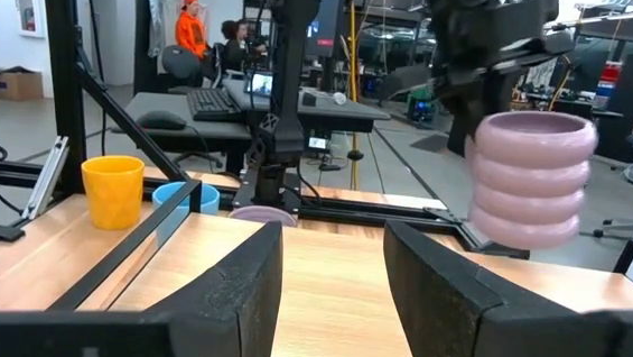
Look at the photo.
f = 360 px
So how far away from us is the held lilac mug seen at (536, 181) in this picture? Tell me briefly. The camera is 12.6 inches from the held lilac mug seen at (536, 181).
Measured from the camera, is the spot at (30, 65) farther than the spot at (56, 286)? yes
Camera distance of the spot at (502, 47)? Tell me briefly. The depth is 13.0 inches.
What depth does the camera see the spot at (92, 116) at? Tell me briefly. The spot at (92, 116) sits about 26.8 inches away.
How far away from the viewer does the spot at (589, 25) sit? Tell me briefly. That's 180.2 inches.
what depth is the spot at (18, 62) at
Tell me briefly. About 156.1 inches from the camera.
How distant is the held lilac mug seen at (536, 181) from the spot at (18, 62)? Tell me briefly. About 208.4 inches apart.
The spot at (243, 303) — depth? Tell me briefly. 2.4 inches.
